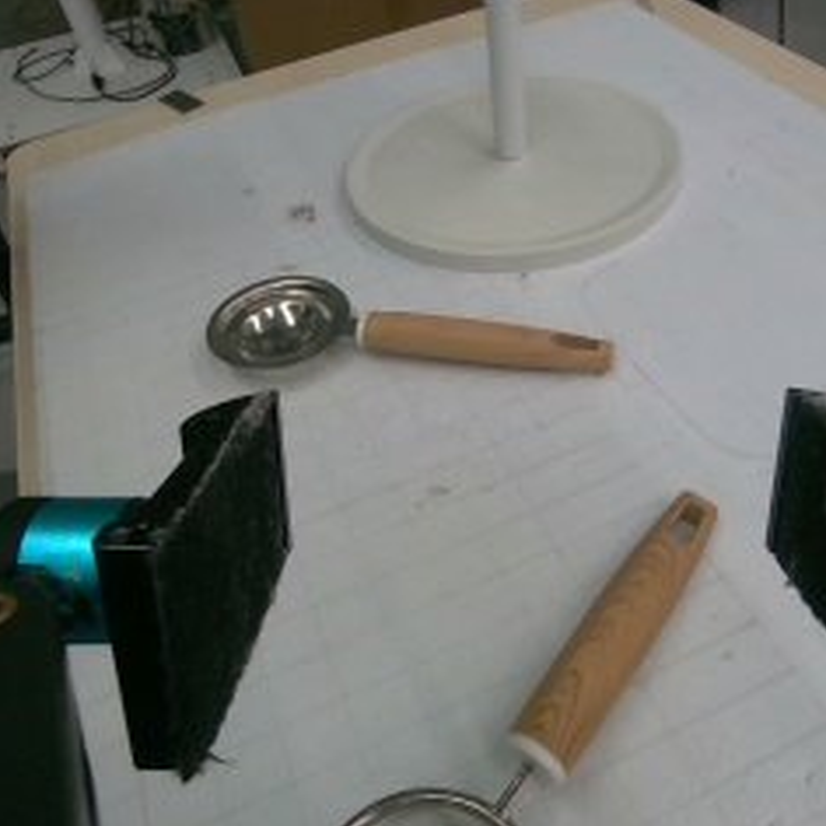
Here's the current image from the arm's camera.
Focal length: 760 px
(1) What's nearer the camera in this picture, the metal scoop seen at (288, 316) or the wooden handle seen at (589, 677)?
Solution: The wooden handle is nearer the lens.
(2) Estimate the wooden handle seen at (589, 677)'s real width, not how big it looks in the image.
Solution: That'd be about 21 mm.
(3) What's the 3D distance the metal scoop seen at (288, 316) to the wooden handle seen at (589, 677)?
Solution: ~243 mm
